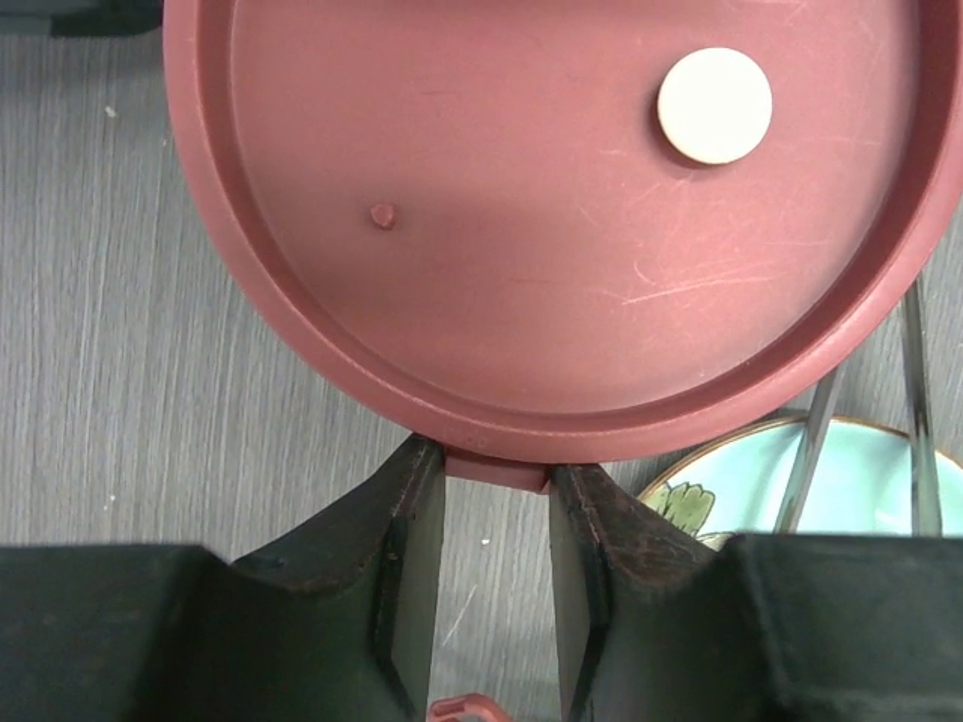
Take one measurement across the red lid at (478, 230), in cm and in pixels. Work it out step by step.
Real size ≈ 13.3 cm
Edge pixels: (211, 230), (942, 230)
Size in the image = 942 − 211 = 731 px
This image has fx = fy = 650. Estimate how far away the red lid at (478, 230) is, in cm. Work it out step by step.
Distance from the camera = focal length × real size / size in the image = 650 × 13.3 / 731 = 11.8 cm
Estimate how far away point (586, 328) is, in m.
0.13
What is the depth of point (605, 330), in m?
0.13
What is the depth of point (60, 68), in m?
0.30
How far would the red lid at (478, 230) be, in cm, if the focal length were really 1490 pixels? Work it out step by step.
Distance from the camera = focal length × real size / size in the image = 1490 × 13.3 / 731 = 27.1 cm
